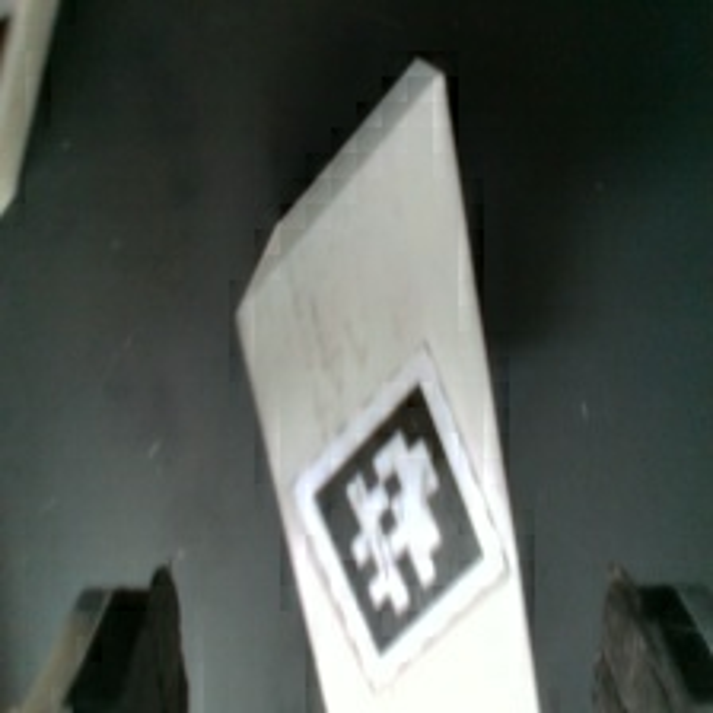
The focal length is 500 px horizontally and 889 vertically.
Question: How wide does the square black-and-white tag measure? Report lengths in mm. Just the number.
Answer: 26

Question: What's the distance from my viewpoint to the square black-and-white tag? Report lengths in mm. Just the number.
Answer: 79

